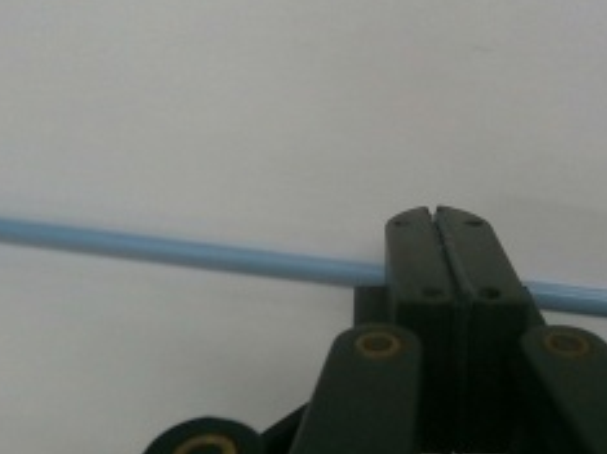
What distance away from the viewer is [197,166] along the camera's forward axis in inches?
5.60

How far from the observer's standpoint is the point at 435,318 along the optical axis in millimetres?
71

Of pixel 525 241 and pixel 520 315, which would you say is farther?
pixel 525 241

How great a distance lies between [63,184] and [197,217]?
0.127ft

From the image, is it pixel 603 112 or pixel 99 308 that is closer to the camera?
pixel 603 112

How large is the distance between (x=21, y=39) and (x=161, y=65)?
0.045 metres

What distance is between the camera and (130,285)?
138mm

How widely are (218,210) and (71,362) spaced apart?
0.048 metres

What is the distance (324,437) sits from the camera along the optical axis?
53 millimetres

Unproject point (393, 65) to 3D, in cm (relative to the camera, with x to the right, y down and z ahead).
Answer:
(2.2, -3.9, 13.5)

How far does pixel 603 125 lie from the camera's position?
117 millimetres

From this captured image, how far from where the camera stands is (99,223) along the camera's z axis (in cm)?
14.5

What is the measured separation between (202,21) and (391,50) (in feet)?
0.172

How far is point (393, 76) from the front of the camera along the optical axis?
135mm

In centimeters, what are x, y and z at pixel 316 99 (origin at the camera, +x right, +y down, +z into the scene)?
(0.4, -3.1, 13.9)

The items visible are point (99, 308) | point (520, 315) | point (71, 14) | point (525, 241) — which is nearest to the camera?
point (520, 315)

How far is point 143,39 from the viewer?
6.23 inches
